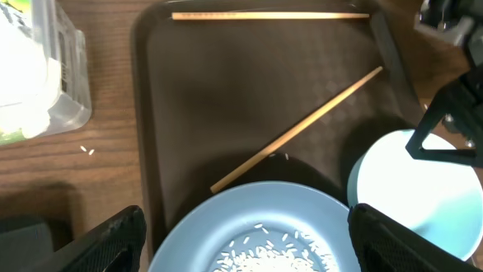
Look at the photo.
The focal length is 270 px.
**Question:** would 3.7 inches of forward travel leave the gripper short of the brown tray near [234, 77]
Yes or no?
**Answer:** Yes

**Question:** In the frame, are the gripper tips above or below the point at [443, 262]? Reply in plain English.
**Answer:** In the frame, the gripper tips are above the point at [443, 262].

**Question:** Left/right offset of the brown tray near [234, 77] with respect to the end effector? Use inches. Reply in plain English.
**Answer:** Compared with the fingertips, the brown tray near [234, 77] sits off to the side by 0.6 inches left.

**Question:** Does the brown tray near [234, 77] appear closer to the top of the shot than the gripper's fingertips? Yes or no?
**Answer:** Yes.

